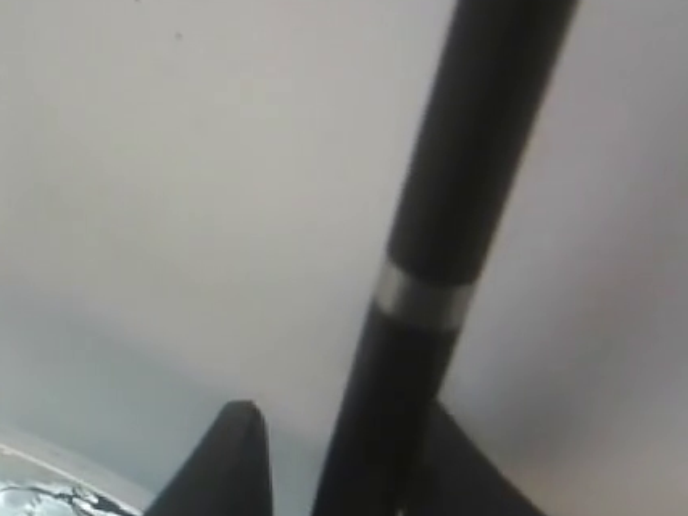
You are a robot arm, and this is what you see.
distance camera to the point at [68, 447]: 18.8 centimetres
farther one between the handle at [479, 142] and the point at [300, 363]: the point at [300, 363]
shallower of the point at [566, 4] and the point at [105, 479]: the point at [566, 4]
viewer distance to the point at [179, 511]: 8.8 centimetres
